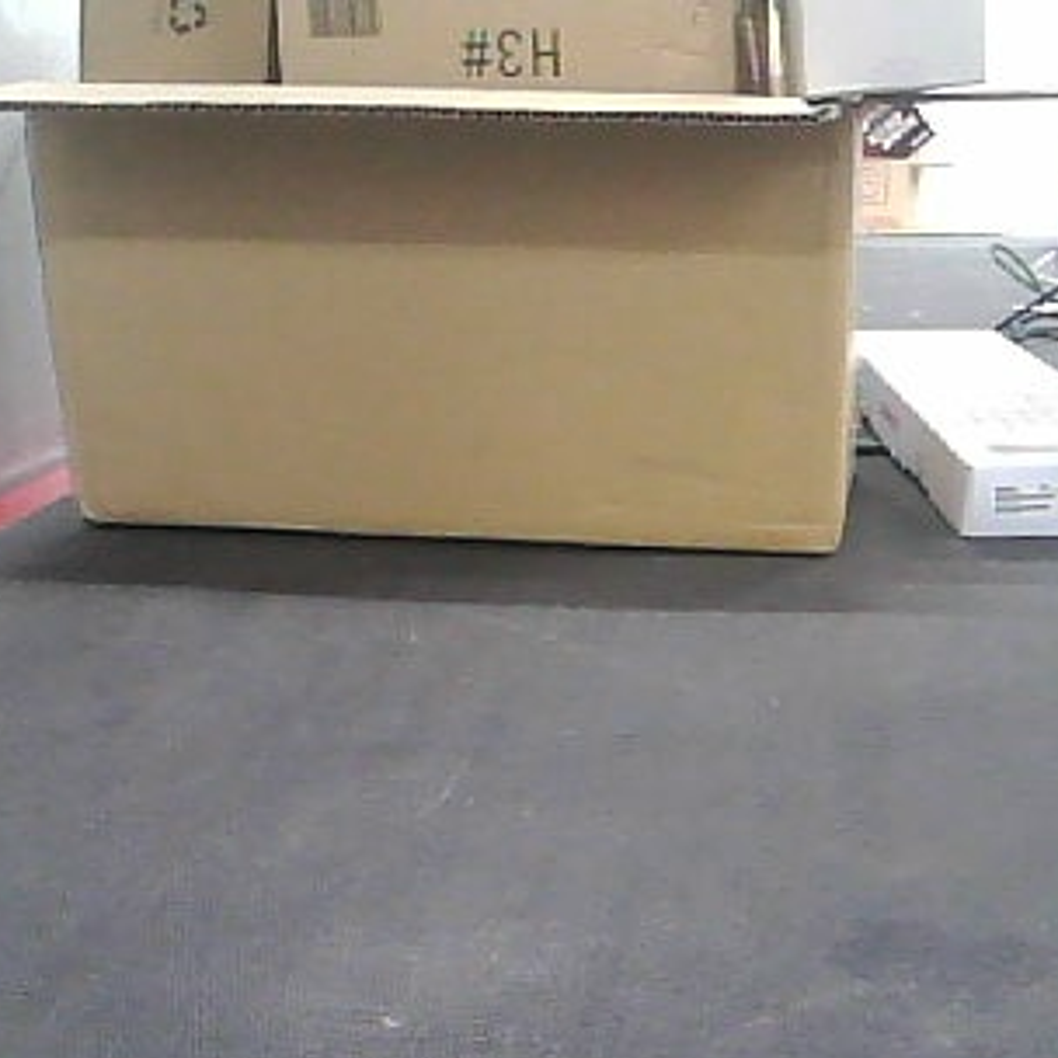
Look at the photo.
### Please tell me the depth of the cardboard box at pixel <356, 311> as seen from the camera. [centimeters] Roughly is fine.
approximately 96 cm

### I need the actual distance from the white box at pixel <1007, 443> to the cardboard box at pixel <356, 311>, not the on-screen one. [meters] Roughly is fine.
approximately 0.40 m

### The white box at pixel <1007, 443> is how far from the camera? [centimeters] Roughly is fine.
approximately 107 cm

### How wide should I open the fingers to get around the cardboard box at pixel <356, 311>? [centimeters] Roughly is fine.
approximately 25 cm

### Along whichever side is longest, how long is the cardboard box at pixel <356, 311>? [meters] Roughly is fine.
approximately 0.45 m

